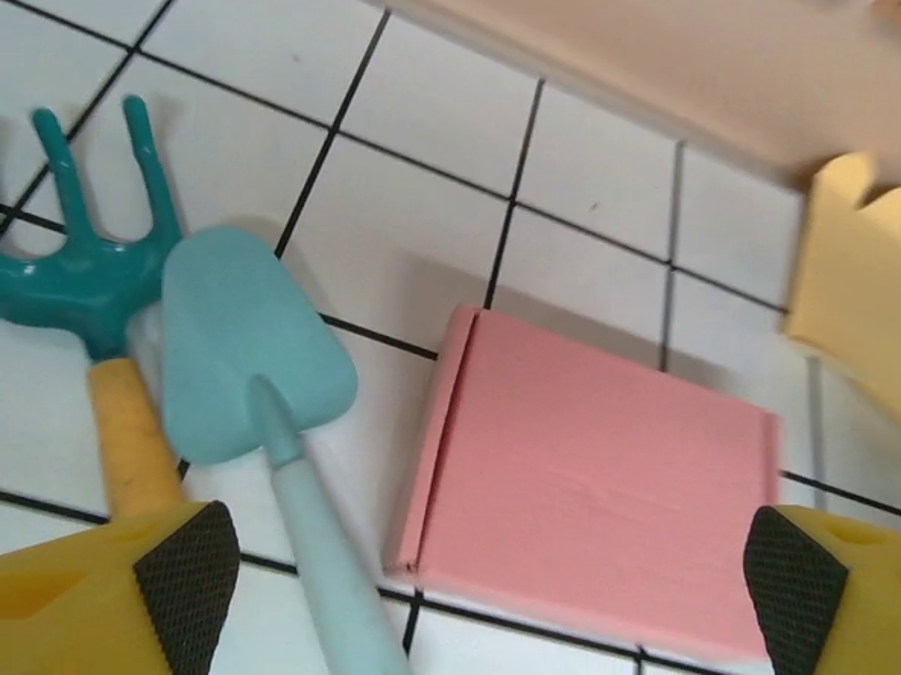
1. Would a small pan to the right move the teal trowel closer to the edge of the picture?
yes
2. From the camera's view, which side of the gripper, left or right, is opposite the side the teal trowel is on?
right
